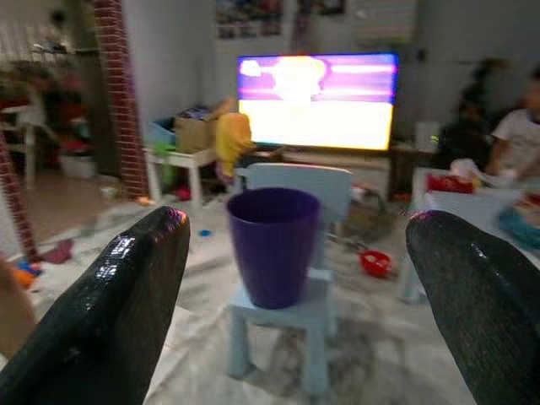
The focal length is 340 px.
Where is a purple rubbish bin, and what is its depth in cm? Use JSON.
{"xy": [259, 238], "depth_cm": 87.6}
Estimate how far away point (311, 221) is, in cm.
90.4
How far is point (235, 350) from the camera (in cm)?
107.4
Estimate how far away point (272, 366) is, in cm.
114.1
